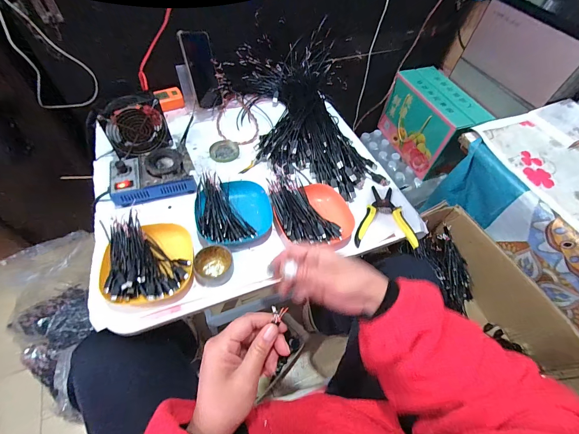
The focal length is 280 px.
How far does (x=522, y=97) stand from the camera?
80.2cm

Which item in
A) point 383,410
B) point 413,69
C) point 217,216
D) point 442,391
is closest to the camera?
point 442,391

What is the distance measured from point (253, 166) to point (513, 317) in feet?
2.408

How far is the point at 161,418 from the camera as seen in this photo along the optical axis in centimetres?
26.0

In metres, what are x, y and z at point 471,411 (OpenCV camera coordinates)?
(0.193, 0.206, 0.300)

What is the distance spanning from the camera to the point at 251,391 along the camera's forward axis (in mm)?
273

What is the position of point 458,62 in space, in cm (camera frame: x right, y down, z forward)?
(55.8, -51.0, 93.2)

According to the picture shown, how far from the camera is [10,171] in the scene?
0.793 m

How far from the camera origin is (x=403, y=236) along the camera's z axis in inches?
21.51

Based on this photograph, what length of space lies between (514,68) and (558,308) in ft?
2.126

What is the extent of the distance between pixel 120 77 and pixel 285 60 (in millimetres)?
414

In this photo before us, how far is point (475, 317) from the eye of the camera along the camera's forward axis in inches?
30.73

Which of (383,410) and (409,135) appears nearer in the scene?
(383,410)

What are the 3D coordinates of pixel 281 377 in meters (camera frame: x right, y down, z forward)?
(-0.023, 0.468, 0.820)

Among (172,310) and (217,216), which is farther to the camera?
(217,216)

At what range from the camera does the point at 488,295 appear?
29.09 inches

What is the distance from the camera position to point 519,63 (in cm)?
78.5

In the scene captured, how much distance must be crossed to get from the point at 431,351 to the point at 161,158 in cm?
53.9

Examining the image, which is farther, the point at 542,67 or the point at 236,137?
the point at 542,67

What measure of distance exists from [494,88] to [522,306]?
2.072 feet

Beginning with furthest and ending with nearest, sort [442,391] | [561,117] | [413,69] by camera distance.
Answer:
1. [413,69]
2. [561,117]
3. [442,391]

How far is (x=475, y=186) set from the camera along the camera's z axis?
0.729 metres

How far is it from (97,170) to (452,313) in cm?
68.8
